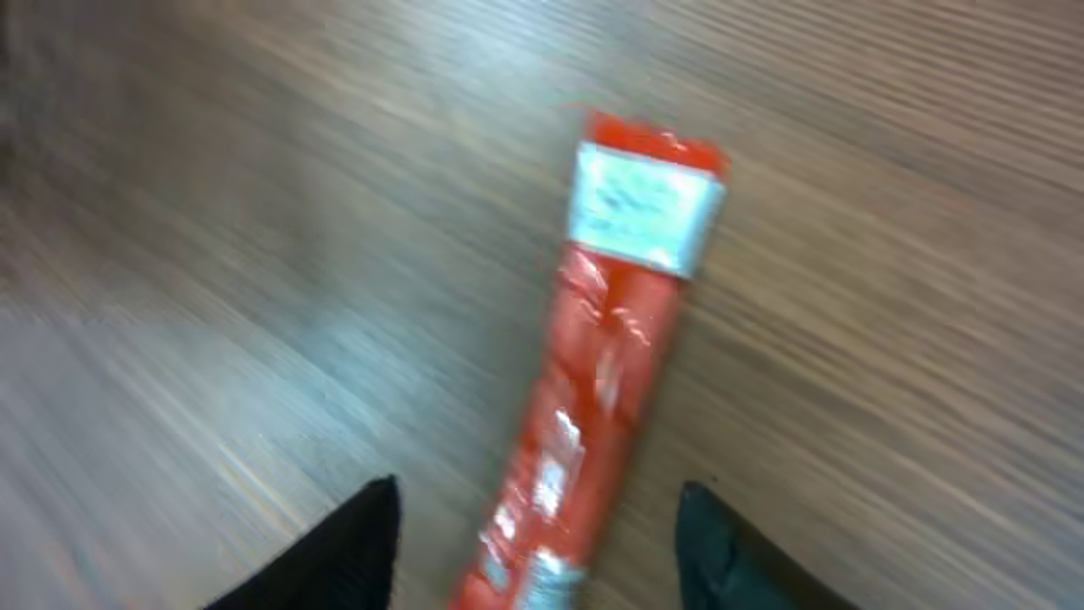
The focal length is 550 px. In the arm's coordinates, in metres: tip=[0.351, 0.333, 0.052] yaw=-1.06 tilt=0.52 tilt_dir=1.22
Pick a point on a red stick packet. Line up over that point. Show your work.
Red stick packet: at (652, 177)
Spot straight below the gripper: (607, 427)
Gap right in the picture ≈ 0.011 m
Gap up in the picture ≈ 0.065 m
Picture right, in the arm's axes = (cos(yaw), sin(yaw)) = (cos(-1.06), sin(-1.06)) = (0.489, -0.872)
Picture up, in the arm's axes = (-sin(yaw), cos(yaw)) = (0.872, 0.489)
Move = gap right * picture right + gap up * picture up = 0.011 * (0.489, -0.872) + 0.065 * (0.872, 0.489) = (0.062, 0.022) m
New position = tip + move = (0.351, 0.333) + (0.062, 0.022) = (0.413, 0.355) m
Length of the move = sqrt(0.062^2 + 0.022^2) = 0.066 m
Lined up before moving (within 0.02 m)? 0.066 >= 0.02, so no
